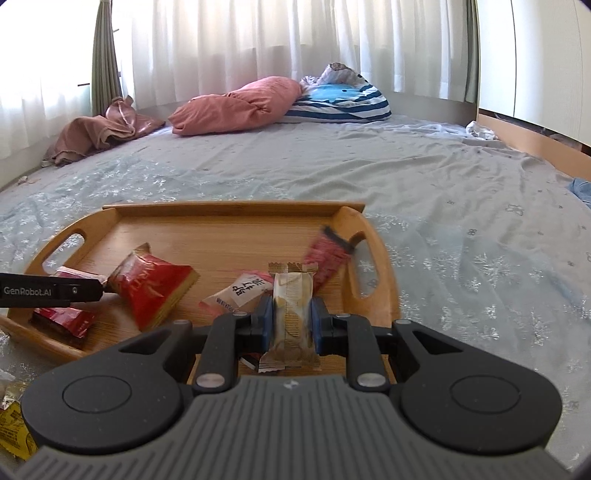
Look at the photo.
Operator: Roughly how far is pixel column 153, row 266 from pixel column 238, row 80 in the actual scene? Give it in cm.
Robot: Just about 149.0 centimetres.
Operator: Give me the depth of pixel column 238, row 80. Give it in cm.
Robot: It's roughly 136.5 centimetres from the lens.
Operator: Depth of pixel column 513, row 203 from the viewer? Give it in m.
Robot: Around 0.373 metres.
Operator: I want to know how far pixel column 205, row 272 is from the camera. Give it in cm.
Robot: That's 24.1 centimetres.
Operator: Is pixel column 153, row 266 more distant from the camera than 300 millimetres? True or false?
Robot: false
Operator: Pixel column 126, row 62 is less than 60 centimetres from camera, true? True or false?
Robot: false
